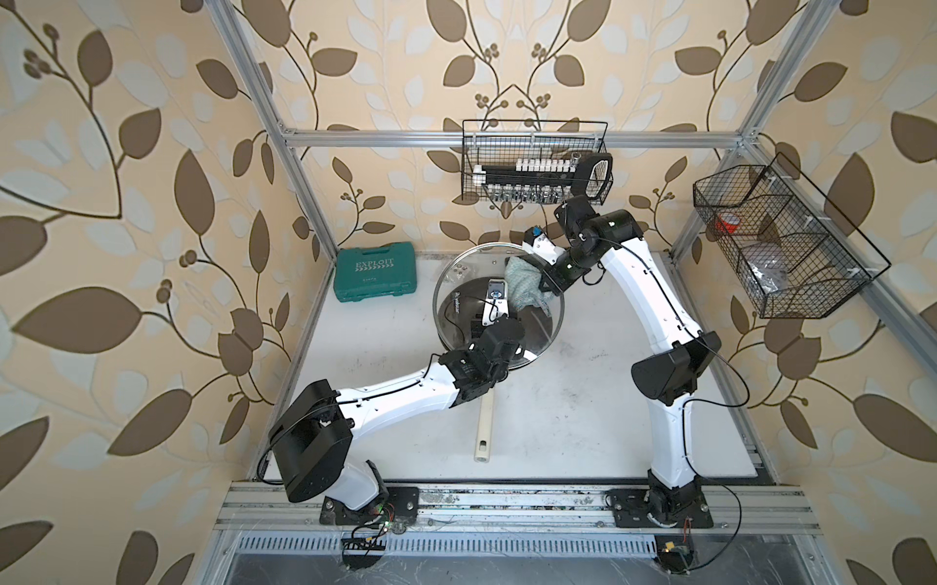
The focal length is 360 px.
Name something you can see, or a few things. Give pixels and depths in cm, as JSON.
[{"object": "green tool case", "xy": [390, 267], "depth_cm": 112.5}, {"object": "aluminium front rail", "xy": [250, 506], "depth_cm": 76.5}, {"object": "frying pan cream handle", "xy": [486, 406], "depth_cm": 78.9}, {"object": "black socket holder tool", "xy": [584, 176], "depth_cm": 85.1}, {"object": "clear plastic bag", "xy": [771, 274], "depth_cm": 73.7}]
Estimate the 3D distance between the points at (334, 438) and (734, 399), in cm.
99.9
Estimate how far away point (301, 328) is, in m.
1.079
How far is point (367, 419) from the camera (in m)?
0.455
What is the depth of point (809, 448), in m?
0.762
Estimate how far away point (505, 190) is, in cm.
87.6
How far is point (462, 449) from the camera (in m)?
0.834
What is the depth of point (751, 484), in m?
0.792
